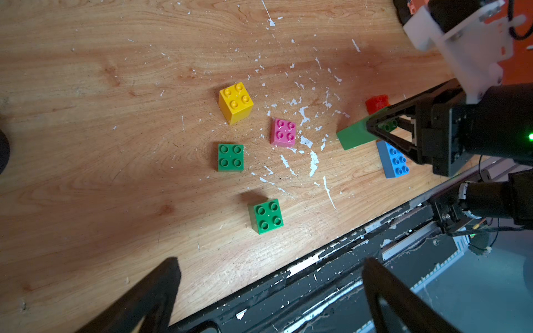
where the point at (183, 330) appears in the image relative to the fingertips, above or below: below
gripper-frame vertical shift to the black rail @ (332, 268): down 0.164 m
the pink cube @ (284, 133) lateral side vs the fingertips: right
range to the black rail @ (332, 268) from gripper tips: 0.220 m
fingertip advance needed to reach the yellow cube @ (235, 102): 0.170 m
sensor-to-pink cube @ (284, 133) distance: 0.262 m
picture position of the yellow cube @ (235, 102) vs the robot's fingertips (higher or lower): higher
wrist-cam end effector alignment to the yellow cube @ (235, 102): left 0.041 m, then up 0.046 m
